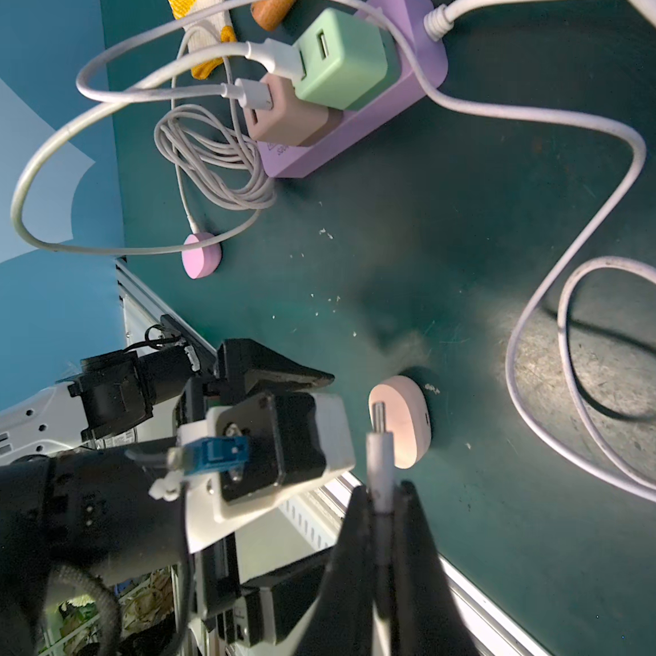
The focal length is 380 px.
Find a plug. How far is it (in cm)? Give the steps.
Position in the image: (350, 65)
Edge pixels: (298, 49), (397, 75)
Apparent span = sqrt((397 - 298)**2 + (75 - 49)**2) = 102 px
Physical span ~ 5.4 cm
Depth = focal length * physical span / apparent span = 380 * 5.4 / 102 = 20.1 cm
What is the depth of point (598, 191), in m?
0.19
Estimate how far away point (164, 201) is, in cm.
53.1
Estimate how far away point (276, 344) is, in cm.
40.4
